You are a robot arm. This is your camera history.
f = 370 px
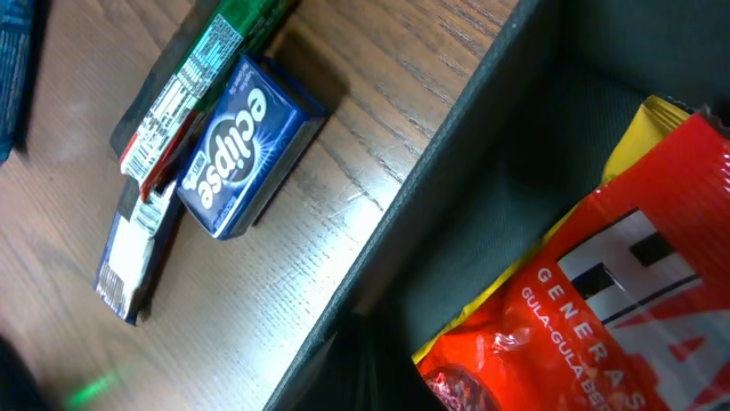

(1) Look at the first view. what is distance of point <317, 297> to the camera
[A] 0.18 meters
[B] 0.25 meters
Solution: [A]
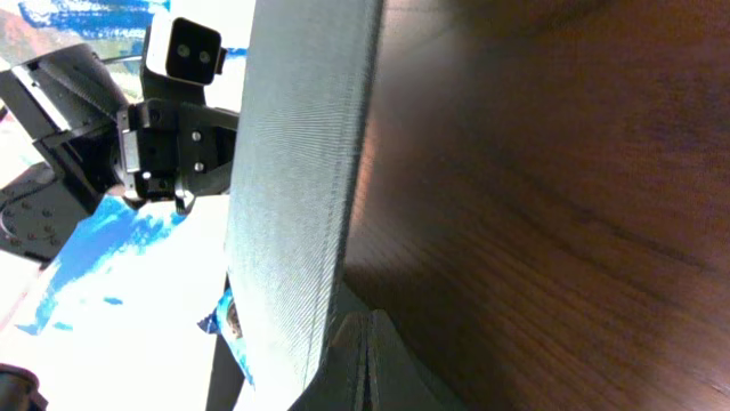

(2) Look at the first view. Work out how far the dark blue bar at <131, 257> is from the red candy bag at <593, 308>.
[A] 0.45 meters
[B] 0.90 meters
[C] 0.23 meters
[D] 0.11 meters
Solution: [C]
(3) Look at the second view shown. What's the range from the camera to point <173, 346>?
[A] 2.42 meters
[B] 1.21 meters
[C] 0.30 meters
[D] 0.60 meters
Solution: [B]
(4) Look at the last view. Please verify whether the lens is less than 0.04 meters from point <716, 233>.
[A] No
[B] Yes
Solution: [A]
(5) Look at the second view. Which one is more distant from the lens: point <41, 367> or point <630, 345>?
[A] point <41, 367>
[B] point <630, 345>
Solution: [A]
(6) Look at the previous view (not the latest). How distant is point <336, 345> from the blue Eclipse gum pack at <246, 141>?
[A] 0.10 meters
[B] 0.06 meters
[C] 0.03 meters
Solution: [A]
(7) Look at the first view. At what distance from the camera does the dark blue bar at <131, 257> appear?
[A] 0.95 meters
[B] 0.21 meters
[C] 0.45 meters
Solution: [B]
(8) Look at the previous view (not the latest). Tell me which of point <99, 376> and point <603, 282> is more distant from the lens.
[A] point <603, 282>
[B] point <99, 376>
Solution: [B]
